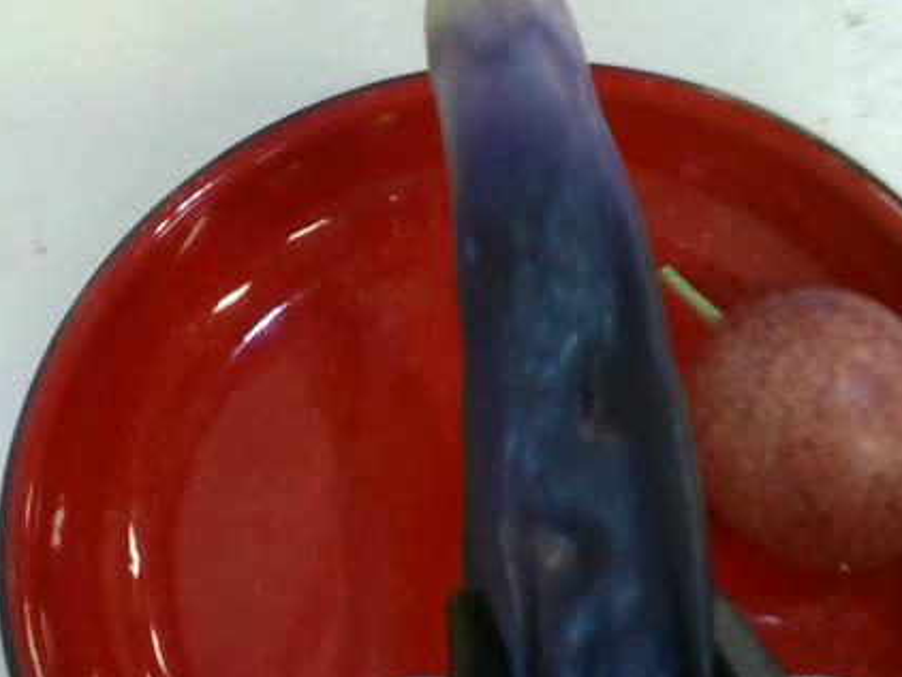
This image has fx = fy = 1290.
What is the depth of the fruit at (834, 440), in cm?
28.6
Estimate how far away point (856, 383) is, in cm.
27.3
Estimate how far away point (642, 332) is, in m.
0.17
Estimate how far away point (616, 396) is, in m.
0.17
